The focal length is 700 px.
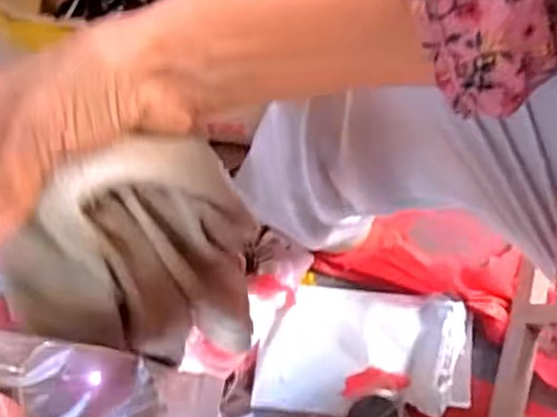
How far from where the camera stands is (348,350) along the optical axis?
73.8 cm

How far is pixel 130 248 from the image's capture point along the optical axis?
0.32 meters

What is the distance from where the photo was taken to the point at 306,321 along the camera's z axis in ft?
2.49

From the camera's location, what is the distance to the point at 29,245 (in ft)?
0.97

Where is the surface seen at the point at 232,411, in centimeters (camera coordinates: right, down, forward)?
(-4.9, 21.4, 72.5)

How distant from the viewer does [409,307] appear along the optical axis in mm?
776

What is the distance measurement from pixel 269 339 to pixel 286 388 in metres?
0.06

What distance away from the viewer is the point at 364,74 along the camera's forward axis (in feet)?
1.10

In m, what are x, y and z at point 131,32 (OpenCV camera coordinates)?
(-0.060, -0.072, 0.290)

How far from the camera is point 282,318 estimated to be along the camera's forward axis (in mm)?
763

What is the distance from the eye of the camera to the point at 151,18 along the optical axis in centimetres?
29.3

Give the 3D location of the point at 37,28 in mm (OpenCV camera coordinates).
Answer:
(-201, -150, 591)

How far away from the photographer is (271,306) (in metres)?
0.77
